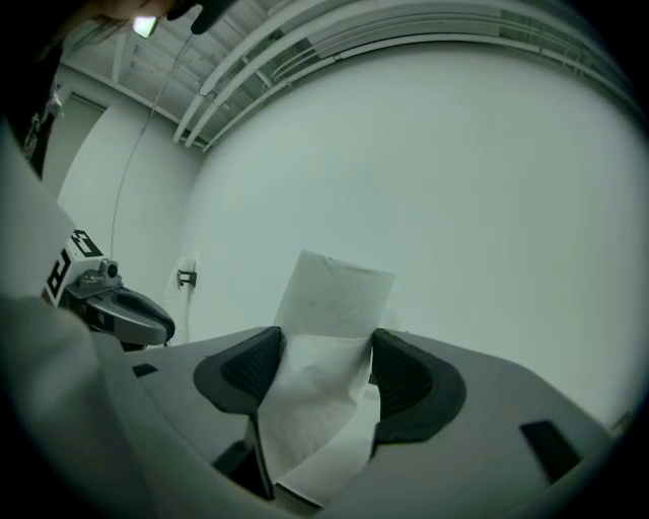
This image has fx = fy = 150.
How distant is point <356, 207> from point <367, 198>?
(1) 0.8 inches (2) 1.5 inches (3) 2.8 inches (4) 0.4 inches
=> (2)
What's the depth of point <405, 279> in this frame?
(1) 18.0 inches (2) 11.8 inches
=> (2)
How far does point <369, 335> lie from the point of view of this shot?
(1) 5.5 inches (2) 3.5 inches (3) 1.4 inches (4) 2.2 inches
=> (2)
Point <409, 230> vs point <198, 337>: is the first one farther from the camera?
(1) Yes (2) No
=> (2)
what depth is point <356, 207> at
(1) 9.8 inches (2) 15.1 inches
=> (2)
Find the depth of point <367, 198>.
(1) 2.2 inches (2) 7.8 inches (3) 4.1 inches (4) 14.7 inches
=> (4)
